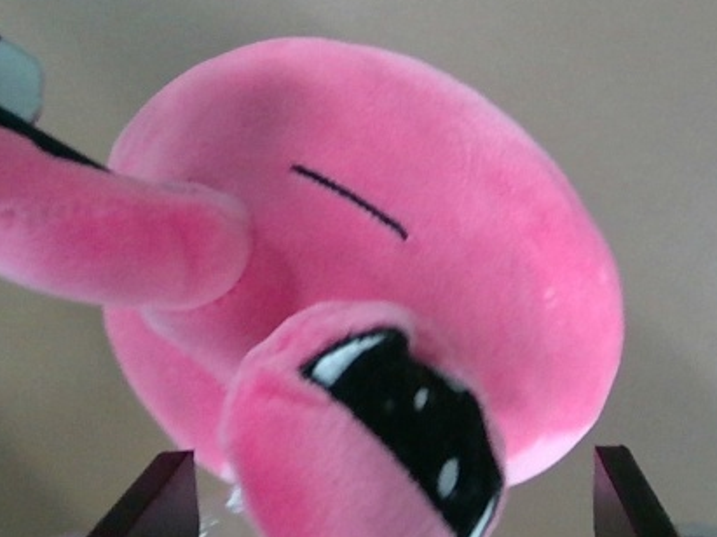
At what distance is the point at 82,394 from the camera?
2.222ft

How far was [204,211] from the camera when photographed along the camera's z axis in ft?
0.71

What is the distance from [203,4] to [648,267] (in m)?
0.43

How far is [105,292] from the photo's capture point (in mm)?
203

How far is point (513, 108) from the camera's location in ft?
1.69

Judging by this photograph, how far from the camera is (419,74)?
23.3 cm

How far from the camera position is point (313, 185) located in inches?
9.16

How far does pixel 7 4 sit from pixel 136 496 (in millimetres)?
655

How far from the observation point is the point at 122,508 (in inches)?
5.25

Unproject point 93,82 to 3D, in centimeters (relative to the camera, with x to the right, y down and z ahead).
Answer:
(-23.9, -17.0, 63.2)

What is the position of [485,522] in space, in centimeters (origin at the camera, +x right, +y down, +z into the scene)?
(3.5, 6.8, 18.5)

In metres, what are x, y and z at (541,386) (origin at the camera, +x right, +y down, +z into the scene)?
(0.061, 0.039, 0.222)

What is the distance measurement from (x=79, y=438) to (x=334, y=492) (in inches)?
22.72

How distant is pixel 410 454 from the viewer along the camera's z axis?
0.589ft

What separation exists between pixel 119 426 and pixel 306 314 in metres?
0.53

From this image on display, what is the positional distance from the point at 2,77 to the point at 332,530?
160 millimetres

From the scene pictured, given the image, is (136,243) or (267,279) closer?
(136,243)

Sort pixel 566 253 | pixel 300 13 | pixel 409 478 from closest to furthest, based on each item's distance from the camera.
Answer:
pixel 409 478
pixel 566 253
pixel 300 13

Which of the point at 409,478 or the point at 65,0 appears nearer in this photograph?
the point at 409,478

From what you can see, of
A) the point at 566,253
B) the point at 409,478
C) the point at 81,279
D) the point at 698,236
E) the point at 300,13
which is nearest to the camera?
the point at 409,478

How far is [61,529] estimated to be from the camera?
0.70m

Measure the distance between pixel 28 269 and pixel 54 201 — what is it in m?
0.02
